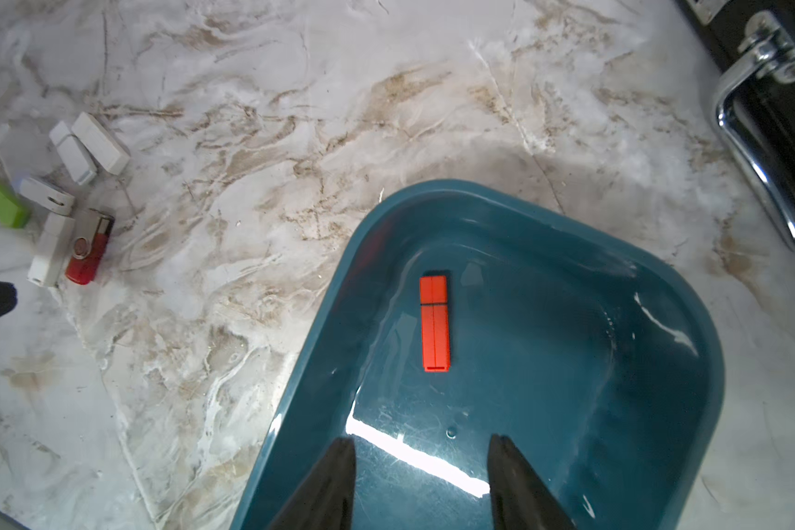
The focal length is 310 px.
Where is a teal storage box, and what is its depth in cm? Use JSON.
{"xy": [586, 385], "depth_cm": 18.1}
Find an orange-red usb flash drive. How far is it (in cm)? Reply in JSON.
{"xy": [435, 323], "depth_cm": 19.1}
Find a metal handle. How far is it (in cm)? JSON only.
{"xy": [754, 158], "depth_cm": 17.1}
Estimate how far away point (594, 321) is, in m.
0.18
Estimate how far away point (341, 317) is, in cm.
15.8
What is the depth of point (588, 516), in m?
0.16
